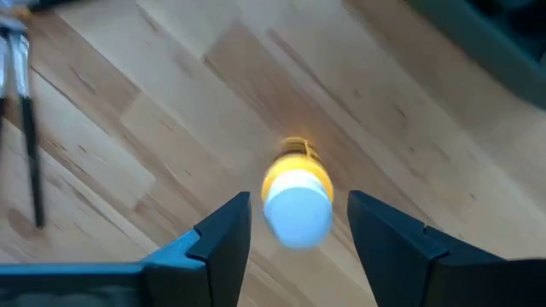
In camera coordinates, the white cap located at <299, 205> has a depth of 10 centimeters.
